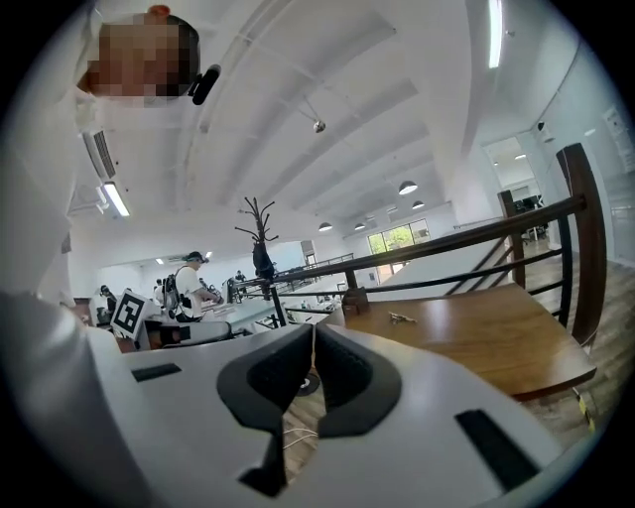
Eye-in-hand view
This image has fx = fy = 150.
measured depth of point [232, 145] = 2.5 meters.
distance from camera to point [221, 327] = 0.2 meters.
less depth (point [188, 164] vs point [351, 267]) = Point [351, 267].
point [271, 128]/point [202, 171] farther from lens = Point [202, 171].
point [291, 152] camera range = 3.3 meters.
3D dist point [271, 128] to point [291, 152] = 0.9 meters.
